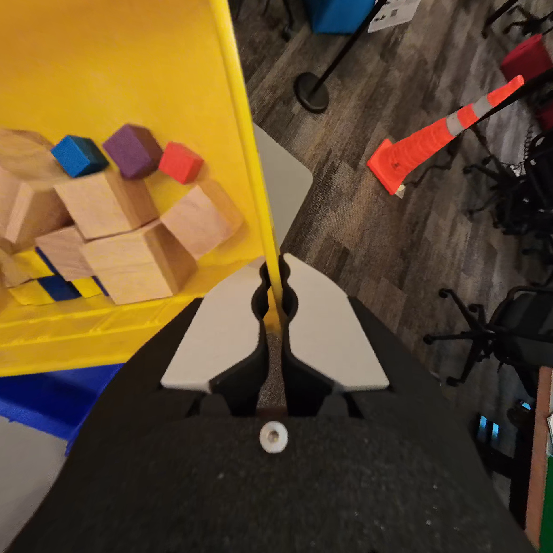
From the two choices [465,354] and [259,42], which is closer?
[259,42]

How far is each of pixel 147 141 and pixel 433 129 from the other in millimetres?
1673

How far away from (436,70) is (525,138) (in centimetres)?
165.2

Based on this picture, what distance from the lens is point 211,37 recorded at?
0.453 feet

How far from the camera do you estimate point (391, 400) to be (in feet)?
0.197

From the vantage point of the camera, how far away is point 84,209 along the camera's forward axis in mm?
155

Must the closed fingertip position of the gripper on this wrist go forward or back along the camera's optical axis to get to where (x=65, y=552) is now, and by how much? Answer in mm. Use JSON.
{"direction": "back", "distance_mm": 108}

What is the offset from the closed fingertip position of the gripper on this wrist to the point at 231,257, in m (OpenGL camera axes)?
(-0.038, 0.007, -0.057)

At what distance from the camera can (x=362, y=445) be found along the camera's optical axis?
0.048m

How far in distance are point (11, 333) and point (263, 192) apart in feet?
0.780

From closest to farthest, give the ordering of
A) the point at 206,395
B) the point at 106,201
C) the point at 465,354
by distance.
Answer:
1. the point at 206,395
2. the point at 106,201
3. the point at 465,354

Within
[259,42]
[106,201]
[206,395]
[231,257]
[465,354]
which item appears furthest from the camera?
[465,354]

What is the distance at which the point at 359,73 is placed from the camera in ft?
5.358

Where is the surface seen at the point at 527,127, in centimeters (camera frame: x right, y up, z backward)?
(301.2, 179.2, -278.4)

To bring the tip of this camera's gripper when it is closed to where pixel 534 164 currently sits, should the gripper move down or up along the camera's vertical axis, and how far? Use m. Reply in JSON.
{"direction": "up", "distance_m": 0.874}

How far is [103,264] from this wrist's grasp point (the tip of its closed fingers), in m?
0.125

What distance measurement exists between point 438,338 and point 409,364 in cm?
186.7

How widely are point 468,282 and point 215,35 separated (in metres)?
2.431

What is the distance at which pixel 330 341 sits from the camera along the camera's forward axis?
0.250ft

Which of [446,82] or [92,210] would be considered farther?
[446,82]

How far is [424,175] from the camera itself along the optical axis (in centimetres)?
183.6

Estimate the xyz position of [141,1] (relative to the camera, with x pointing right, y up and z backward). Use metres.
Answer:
(-0.077, 0.156, -0.132)

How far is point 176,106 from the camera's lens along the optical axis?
155 millimetres

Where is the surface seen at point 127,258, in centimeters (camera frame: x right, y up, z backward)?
(-10.5, 1.3, -16.3)

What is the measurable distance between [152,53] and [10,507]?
0.492 meters

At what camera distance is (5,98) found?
0.514 ft

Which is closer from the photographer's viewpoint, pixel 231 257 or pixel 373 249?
pixel 231 257
